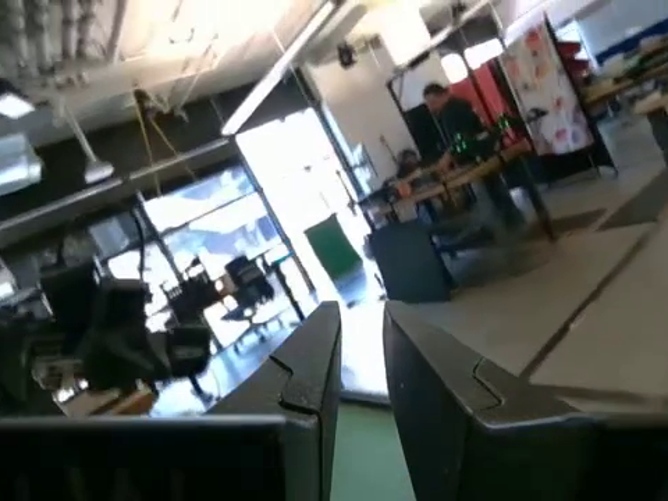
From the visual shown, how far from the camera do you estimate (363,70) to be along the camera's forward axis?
13.150 ft

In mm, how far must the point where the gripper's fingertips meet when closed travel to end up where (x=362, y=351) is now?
2694

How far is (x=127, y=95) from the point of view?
3338mm

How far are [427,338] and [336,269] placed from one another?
3599mm

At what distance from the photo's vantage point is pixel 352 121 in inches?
156.29

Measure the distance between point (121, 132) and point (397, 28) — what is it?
100.30 inches

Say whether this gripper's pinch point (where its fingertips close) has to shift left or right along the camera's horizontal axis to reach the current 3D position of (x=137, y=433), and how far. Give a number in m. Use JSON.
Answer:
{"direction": "left", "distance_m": 0.024}

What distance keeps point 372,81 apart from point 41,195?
9.460 feet

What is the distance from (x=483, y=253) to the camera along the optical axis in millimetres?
3619

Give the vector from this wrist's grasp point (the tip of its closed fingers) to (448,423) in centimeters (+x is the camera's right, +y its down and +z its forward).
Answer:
(0.8, 0.8, -4.2)

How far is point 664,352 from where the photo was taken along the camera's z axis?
5.381 feet

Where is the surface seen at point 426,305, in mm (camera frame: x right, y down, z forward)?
(644, 382, 3151)

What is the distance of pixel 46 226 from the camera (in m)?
3.415

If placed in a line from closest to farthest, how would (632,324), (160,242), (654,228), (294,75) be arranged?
(632,324)
(654,228)
(160,242)
(294,75)

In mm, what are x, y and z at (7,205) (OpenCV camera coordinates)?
(-2469, -342, 3349)

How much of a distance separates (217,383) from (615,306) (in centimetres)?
262.0

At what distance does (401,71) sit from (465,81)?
1.897 feet

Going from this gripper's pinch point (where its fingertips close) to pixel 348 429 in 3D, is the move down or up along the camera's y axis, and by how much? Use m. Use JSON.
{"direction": "down", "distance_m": 0.249}

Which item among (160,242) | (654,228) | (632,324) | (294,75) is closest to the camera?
(632,324)

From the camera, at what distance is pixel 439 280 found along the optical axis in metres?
3.025

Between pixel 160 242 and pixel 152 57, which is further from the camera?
pixel 160 242

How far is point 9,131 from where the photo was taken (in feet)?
9.432

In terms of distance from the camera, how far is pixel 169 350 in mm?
481

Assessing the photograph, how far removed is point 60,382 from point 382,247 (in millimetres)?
3040

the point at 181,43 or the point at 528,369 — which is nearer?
the point at 528,369

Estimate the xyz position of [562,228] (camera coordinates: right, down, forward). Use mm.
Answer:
(1689, -160, 3330)

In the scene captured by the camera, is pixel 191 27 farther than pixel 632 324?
Yes
